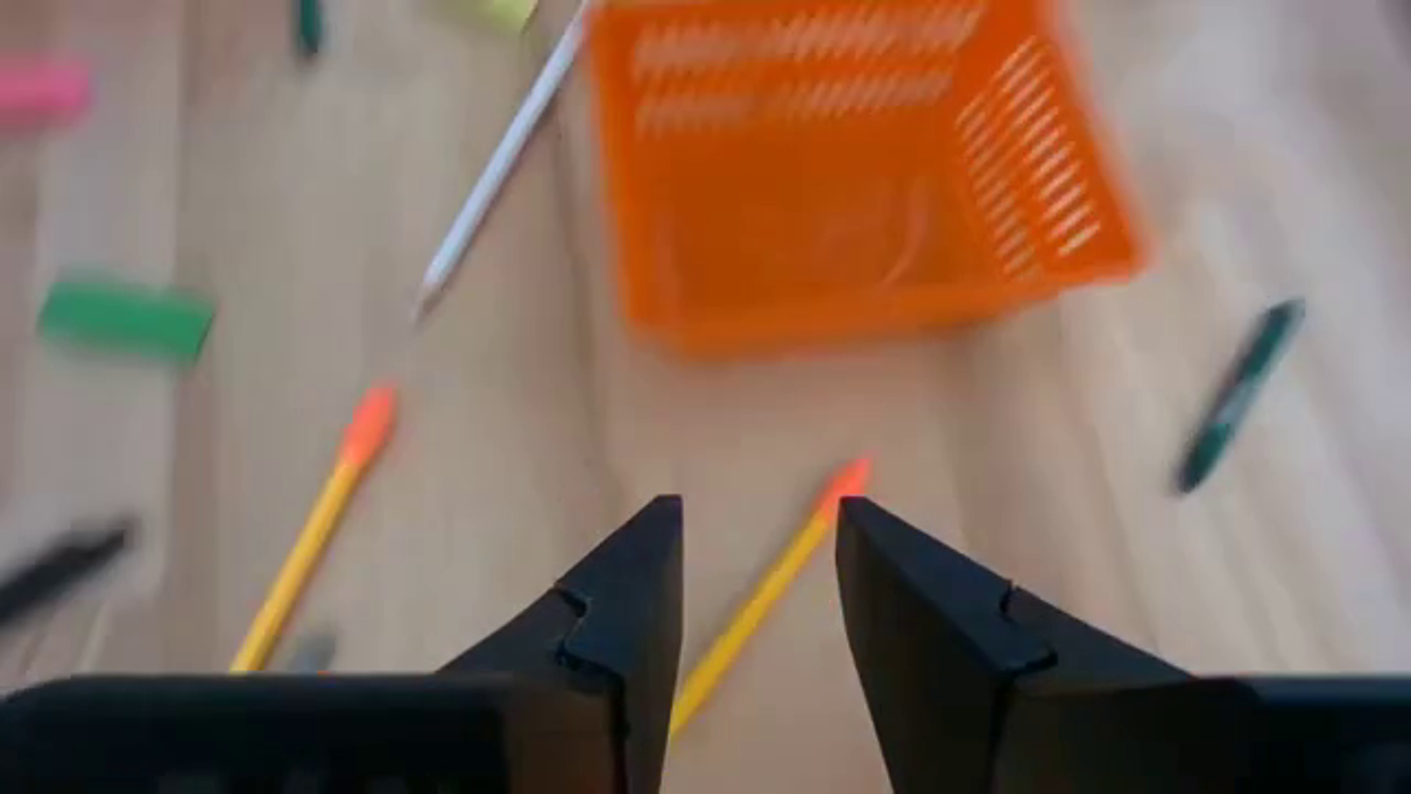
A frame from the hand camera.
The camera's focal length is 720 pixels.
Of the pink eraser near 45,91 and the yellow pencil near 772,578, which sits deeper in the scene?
the pink eraser

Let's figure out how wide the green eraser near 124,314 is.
0.9 in

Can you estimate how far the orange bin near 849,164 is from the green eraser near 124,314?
10.2 in

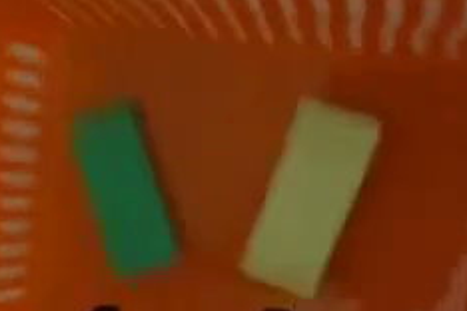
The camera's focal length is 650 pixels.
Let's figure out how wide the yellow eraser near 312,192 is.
0.8 in

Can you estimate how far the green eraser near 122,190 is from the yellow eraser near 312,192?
2.0 in

